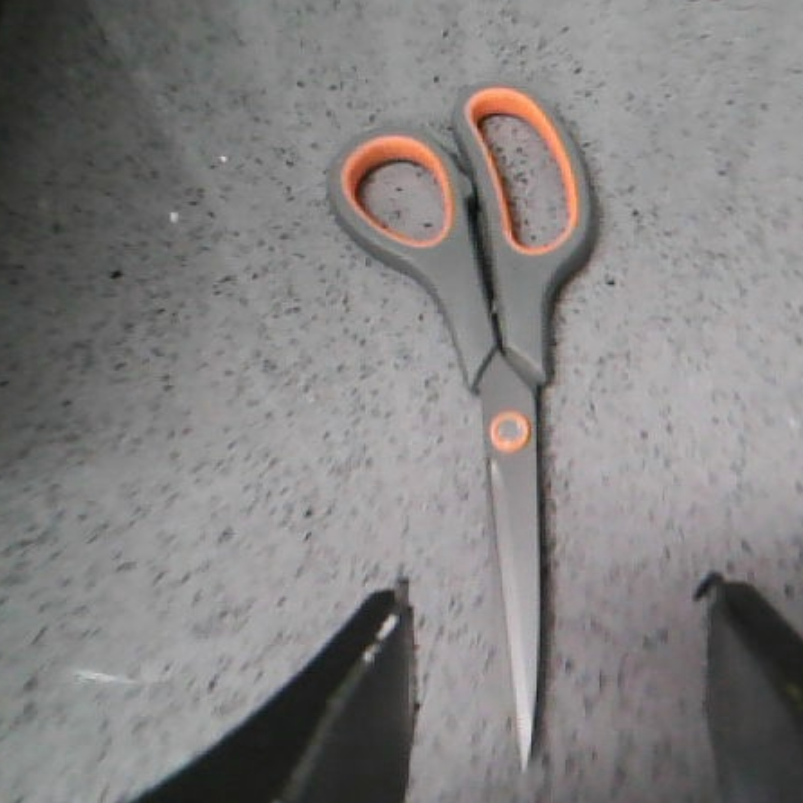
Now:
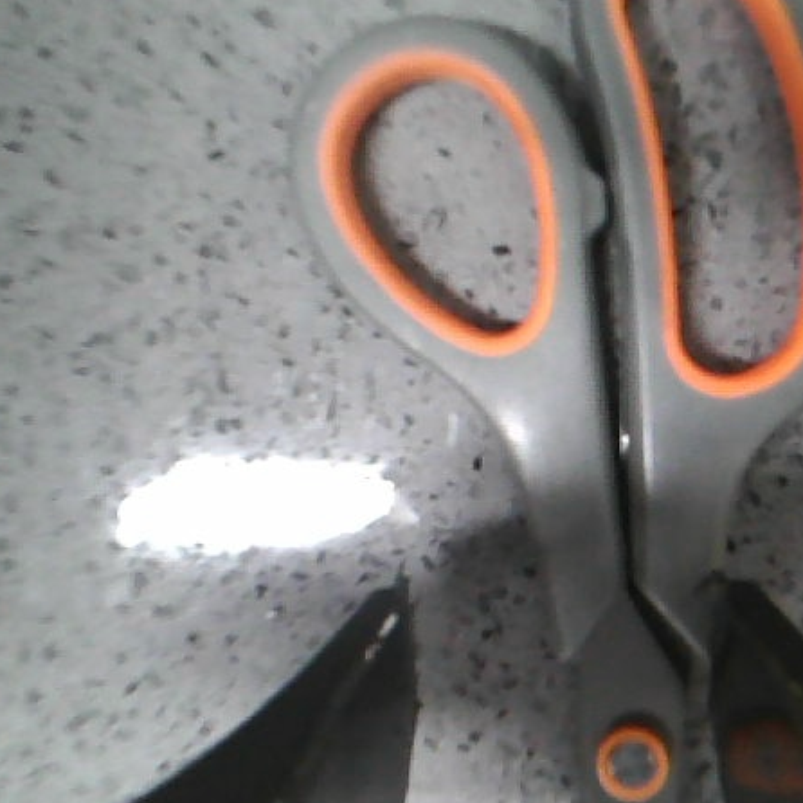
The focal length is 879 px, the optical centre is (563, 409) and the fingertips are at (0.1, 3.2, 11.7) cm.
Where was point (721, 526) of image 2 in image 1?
[542, 316]
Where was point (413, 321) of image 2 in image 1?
[385, 237]
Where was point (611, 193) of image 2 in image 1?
[475, 187]
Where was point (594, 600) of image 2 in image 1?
[481, 347]
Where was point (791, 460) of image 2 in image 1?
[579, 301]
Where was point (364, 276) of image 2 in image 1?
[362, 221]
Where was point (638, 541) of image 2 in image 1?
[501, 325]
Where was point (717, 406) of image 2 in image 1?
[533, 258]
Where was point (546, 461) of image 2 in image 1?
[452, 293]
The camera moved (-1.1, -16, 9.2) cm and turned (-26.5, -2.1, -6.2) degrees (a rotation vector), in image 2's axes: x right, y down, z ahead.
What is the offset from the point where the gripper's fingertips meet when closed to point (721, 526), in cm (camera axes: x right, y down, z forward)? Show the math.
Match in image 1: (542, 316)
Lens distortion: small
Corrected for the turn = (542, 316) rotated by (26.5, 2.1, 6.2) degrees = (611, -151)
Parallax in y = -151 − 526 = -677 px
Pixels from centre = -151 − 409 = -560 px
Depth = (focal length × move down − pixels from centre × move ahead) ÷ parallax = (879 × (-16) − (-560) × 9.2) ÷ (-677) = (-14064 − (-5152)) ÷ (-677) = -8912 ÷ (-677) = 13.2 cm
Right of the camera = (x − centre x) × depth ÷ focal length = (721 − 563) × 13.2 ÷ 879 = 2.4 cm
Down from the camera = (y − centre y) × depth ÷ focal length = (526 − 409) × 13.2 ÷ 879 = 1.8 cm
From the fingertips = (right, down, depth) − fingertips = (2.4, 1.8, 13.2) − (0.1, 3.2, 11.7) = (2.3, -1.4, 1.5) cm
Between the fingers? no
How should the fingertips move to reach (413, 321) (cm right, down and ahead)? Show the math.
Match in image 1: (385, 237)
Lens distortion: small
Corrected for the turn = (385, 237) rotated by (26.5, 2.1, 6.2) degrees = (430, -286)
Parallax in y = -286 − 321 = -607 px
Pixels from centre = -286 − 409 = -695 px
Depth = (focal length × move down − pixels from centre × move ahead) ÷ parallax = (879 × (-16) − (-695) × 9.2) ÷ (-607) = (-14064 − (-6394)) ÷ (-607) = -7670 ÷ (-607) = 12.6 cm
Right of the camera = (x − centre x) × depth ÷ focal length = (413 − 563) × 12.6 ÷ 879 = -2.2 cm
Down from the camera = (y − centre y) × depth ÷ focal length = (321 − 409) × 12.6 ÷ 879 = -1.3 cm
From the fingertips = (right, down, depth) − fingertips = (-2.2, -1.3, 12.6) − (0.1, 3.2, 11.7) = (-2.3, -4.5, 0.9) cm
Between the fingers? no
